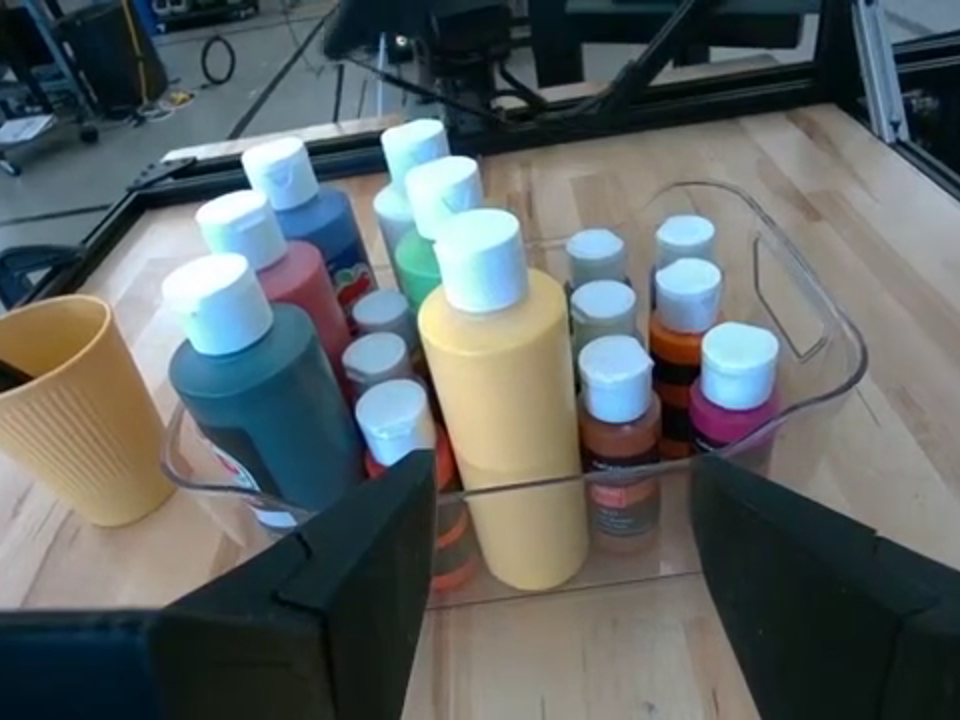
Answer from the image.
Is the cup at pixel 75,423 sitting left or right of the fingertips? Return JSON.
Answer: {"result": "left"}
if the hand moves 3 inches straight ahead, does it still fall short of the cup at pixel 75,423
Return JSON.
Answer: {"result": true}
